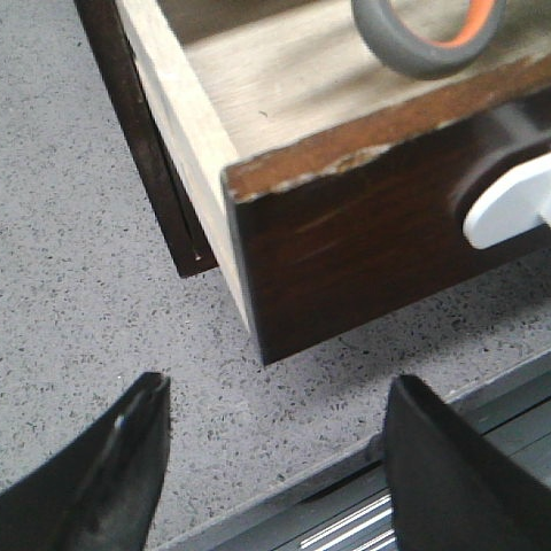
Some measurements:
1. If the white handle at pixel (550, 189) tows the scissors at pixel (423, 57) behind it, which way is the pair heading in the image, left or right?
right
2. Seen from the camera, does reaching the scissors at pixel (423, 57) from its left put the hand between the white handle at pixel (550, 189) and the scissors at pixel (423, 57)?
no
